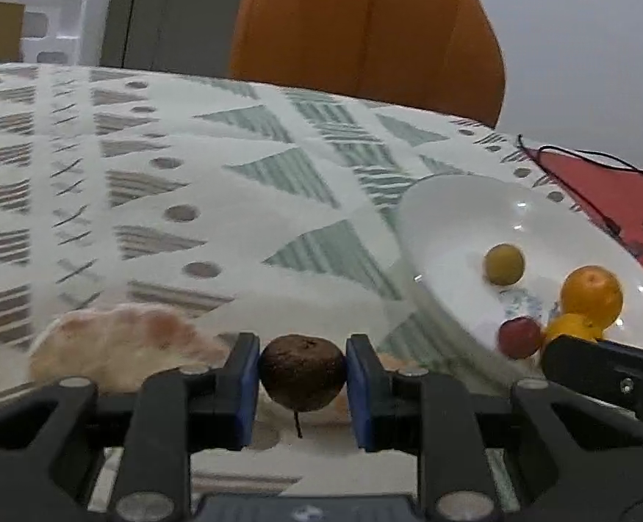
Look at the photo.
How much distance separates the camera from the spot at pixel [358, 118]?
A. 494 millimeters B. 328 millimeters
A.

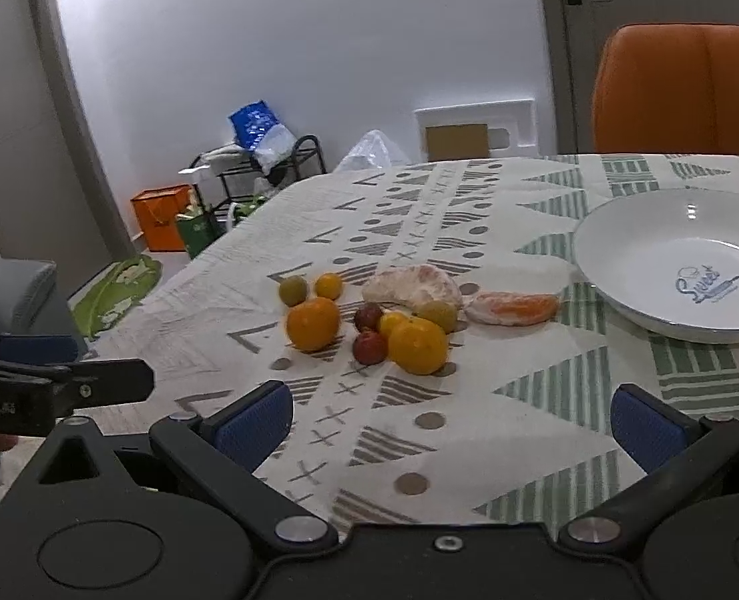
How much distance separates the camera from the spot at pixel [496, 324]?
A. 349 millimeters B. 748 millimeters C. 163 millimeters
A.

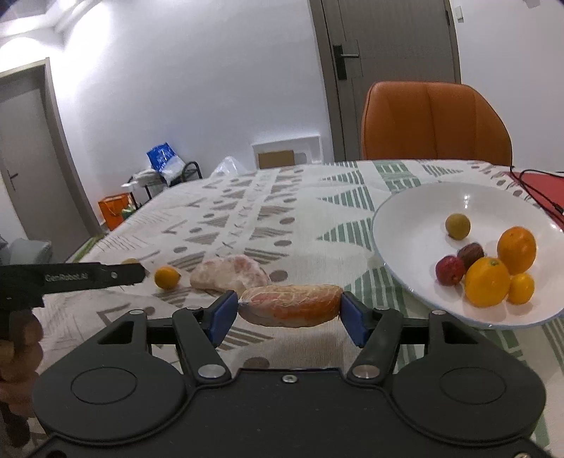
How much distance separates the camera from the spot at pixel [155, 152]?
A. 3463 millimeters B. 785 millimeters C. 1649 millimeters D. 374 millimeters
C.

